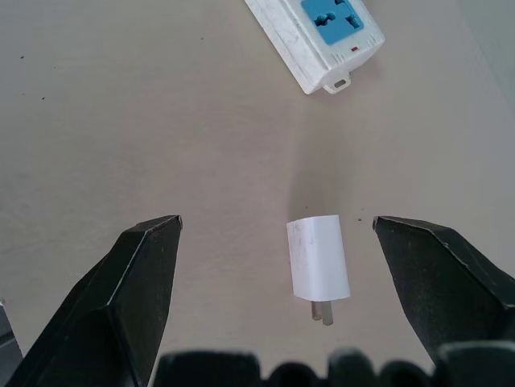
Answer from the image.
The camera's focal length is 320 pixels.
Exceeds 7 cm in width: the charger?
No
distance camera the charger
Answer in centimeters. No need to be exact.
19 cm
